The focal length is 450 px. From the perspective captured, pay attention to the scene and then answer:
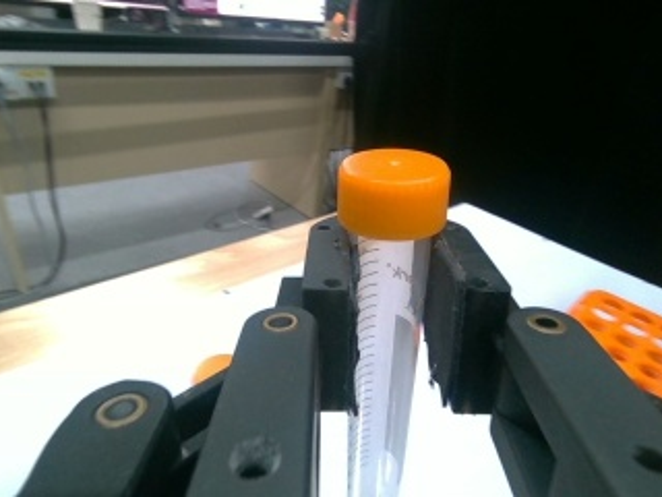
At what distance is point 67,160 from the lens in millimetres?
1350

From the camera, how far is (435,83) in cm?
140.2

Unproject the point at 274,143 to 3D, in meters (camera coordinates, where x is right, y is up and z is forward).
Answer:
(-0.225, 0.417, 1.796)

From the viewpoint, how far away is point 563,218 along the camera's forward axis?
1144 mm

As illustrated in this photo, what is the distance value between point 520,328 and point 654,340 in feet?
1.13

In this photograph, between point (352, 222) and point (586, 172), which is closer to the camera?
point (352, 222)

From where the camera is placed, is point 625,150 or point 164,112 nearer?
point 625,150

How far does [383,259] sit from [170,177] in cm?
243.6

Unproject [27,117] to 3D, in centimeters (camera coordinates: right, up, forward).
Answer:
(-82.6, 35.9, 123.0)

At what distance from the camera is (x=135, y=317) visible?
0.40m

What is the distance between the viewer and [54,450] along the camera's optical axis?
52mm

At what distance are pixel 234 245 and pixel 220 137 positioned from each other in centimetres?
121.4

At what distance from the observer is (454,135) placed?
1382 mm

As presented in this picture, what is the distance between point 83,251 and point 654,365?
1.77 m

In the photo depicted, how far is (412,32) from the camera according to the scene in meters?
1.36

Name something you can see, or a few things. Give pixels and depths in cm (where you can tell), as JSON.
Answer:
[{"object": "bare wooden strip", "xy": [27, 338], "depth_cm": 36.3}, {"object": "wooden desk", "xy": [149, 106], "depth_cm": 142.8}, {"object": "white bench", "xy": [110, 334], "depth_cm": 34.9}, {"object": "dark curtain", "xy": [572, 125], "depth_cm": 108.8}, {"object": "clear graduated tube", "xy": [387, 353]}]

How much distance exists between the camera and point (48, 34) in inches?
35.96

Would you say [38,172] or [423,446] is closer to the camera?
[423,446]
